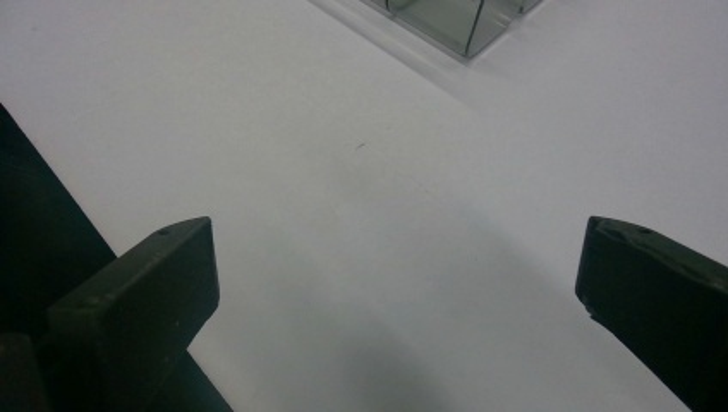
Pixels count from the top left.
1. Where in the image do you see the box, and how far from the camera (in inches)?
(459,23), 8.2 inches
